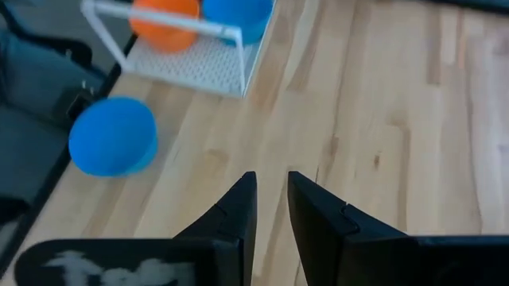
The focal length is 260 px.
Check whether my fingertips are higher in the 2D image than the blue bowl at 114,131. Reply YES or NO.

NO.

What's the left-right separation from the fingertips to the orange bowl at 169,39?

Around 0.148 metres to the left.

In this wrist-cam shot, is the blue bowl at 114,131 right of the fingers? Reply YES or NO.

NO.

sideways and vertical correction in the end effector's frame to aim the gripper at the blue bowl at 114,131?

It's 0.228 metres to the left and 0.070 metres down.

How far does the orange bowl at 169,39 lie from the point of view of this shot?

About 0.422 metres.

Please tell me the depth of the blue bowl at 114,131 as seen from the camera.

Somewhere near 0.403 metres.

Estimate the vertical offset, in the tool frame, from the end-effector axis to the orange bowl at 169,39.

Estimate: 0.065 metres up.

